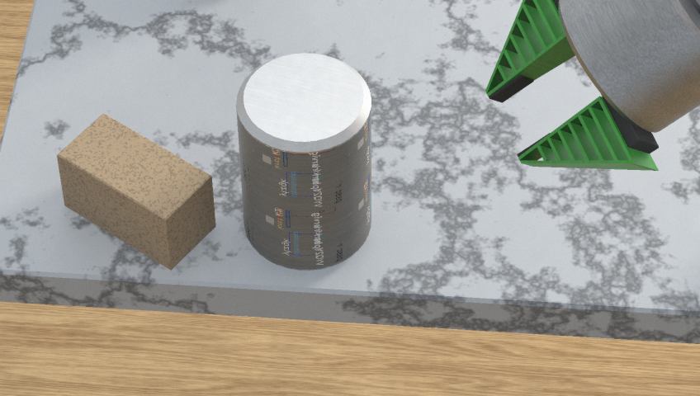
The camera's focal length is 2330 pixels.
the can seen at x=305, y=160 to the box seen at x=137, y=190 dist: 0.11 m
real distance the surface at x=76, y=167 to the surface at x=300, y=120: 0.15 m
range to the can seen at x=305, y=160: 1.26 m
